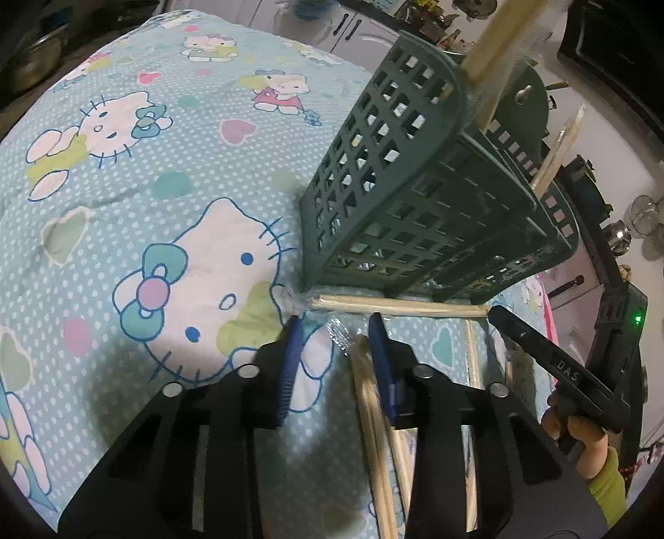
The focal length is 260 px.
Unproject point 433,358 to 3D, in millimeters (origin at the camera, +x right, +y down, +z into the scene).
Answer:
(67, 63, 152)

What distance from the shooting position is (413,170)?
0.069 metres

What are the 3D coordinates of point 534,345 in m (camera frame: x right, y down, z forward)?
(0.160, 0.064, 0.147)

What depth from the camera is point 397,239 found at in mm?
105

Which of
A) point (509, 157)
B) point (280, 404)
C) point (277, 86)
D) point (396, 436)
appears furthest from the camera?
point (277, 86)

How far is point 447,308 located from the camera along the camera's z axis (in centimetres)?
17.1

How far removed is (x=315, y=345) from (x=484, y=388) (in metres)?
0.155

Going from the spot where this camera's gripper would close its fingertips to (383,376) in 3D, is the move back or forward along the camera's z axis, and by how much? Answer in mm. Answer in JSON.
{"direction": "back", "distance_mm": 46}

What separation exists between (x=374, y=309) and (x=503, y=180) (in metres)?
0.096

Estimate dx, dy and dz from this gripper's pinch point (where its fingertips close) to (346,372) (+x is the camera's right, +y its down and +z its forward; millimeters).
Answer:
(8, 20, -10)

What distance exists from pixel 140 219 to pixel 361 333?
0.133 metres

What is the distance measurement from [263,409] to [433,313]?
5.29 inches

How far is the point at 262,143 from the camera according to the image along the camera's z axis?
170 millimetres

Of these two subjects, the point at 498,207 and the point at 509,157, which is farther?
the point at 509,157

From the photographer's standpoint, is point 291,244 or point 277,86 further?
point 277,86

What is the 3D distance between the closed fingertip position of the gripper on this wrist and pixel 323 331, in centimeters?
0.6

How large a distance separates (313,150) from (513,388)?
296 mm

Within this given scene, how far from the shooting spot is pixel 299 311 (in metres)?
0.125

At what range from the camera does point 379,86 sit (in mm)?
90

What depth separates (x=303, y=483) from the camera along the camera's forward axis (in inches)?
3.29

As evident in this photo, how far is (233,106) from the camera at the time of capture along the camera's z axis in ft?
0.576

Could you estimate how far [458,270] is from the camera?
150 mm

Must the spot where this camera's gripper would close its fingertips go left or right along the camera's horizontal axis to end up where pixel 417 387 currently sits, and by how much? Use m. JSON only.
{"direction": "right", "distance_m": 0.029}

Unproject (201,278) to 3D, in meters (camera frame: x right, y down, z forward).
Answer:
(-0.061, 0.007, 0.108)

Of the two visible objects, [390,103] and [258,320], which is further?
[258,320]

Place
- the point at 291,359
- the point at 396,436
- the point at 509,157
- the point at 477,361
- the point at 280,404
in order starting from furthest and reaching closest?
the point at 477,361 → the point at 509,157 → the point at 396,436 → the point at 291,359 → the point at 280,404

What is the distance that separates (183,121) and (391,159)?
15.9 cm
